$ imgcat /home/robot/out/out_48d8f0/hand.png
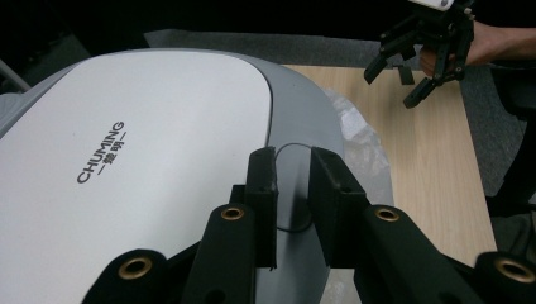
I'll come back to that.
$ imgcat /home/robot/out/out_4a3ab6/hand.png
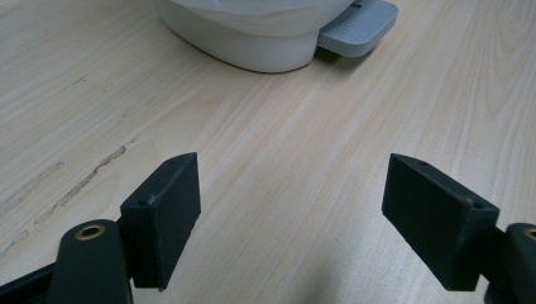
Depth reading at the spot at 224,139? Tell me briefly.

17.9 cm from the camera.

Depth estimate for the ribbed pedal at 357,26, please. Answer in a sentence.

Its depth is about 20.6 cm.

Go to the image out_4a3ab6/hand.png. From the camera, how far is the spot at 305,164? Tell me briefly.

16.8 cm, roughly.

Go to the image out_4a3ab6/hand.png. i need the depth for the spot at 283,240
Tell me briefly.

About 14.2 cm.

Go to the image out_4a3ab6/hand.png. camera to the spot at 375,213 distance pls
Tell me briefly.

14.9 cm, roughly.

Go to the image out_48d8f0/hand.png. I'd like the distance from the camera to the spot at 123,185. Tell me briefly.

Looks like 12.4 cm.

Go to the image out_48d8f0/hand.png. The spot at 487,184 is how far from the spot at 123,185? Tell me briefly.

Looks like 125.7 cm.

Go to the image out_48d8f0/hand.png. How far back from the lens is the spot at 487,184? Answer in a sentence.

The depth is 100.9 cm.

